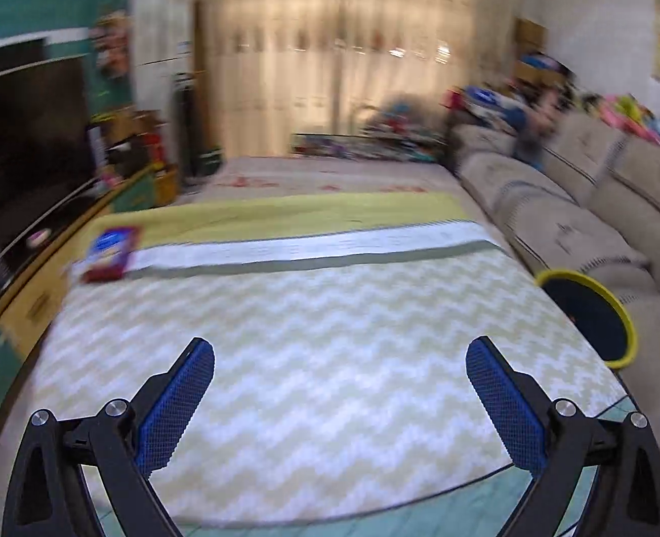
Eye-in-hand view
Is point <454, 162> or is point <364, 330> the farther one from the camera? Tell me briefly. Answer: That's point <454, 162>.
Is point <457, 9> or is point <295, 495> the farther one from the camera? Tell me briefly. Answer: That's point <457, 9>.
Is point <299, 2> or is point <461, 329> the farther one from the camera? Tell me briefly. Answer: That's point <299, 2>.
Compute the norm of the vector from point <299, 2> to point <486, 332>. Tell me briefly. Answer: roughly 283.9 cm
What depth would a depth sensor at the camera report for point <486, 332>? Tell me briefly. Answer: I'd estimate 29.1 cm.
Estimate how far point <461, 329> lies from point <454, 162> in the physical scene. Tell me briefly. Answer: I'd say 216.8 cm.
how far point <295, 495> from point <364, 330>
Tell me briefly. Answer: Close to 16.7 cm.
